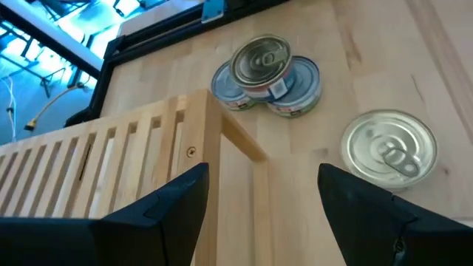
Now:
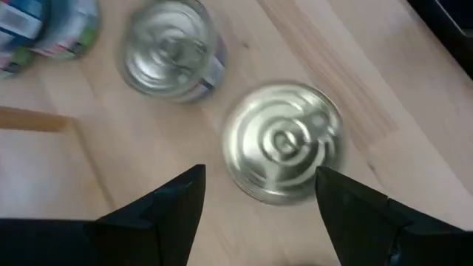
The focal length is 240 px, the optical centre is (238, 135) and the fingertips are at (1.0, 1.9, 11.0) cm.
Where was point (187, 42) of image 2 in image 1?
[404, 152]
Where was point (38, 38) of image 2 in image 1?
[278, 99]
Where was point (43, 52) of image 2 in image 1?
[273, 107]
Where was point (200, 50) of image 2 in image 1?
[415, 164]
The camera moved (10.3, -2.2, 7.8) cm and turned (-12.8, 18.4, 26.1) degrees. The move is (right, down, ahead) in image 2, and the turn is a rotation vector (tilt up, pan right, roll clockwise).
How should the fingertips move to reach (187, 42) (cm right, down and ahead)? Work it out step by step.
Same point in image 1: (404, 152)
Lens distortion: small
With the camera's turn undone = (404, 152) rotated by (12.8, -18.4, -26.1) degrees = (294, 50)
Disparity in x = 294 - 187 = 107 px
Pixels from centre = 294 - 238 = 56 px
Depth = (focal length * move right - pixels from centre * move ahead) / disparity = (240 * 10.3 - 56 * 7.8) / 107 = (2472 - 436.8) / 107 = 2035.2 / 107 = 19.0 cm
Right of the camera = (x - centre x) * depth / focal length = (187 - 238) * 19.0 / 240 = -4.0 cm
Down from the camera = (y - centre y) * depth / focal length = (42 - 135) * 19.0 / 240 = -7.4 cm
Offset = (right, down, depth) - fingertips = (-4.0, -7.4, 19.0) - (1.0, 1.9, 11.0) = (-5.0, -9.3, 8.0) cm
Between the fingers? no
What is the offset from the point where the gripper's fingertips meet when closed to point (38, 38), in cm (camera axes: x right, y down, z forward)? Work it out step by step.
Same point in image 1: (278, 99)
Lens distortion: small
With the camera's turn undone = (278, 99) rotated by (12.8, -18.4, -26.1) degrees = (168, 45)
Disparity in x = 168 - 38 = 130 px
Pixels from centre = 168 - 238 = -70 px
Depth = (focal length * move right - pixels from centre * move ahead) / disparity = (240 * 10.3 - (-70) * 7.8) / 130 = (2472 - (-546)) / 130 = 3018 / 130 = 23.2 cm
Right of the camera: about -19.7 cm
Down from the camera: about -9.5 cm
Offset = (right, down, depth) - fingertips = (-19.7, -9.5, 23.2) - (1.0, 1.9, 11.0) = (-20.7, -11.4, 12.2) cm
Between the fingers? no
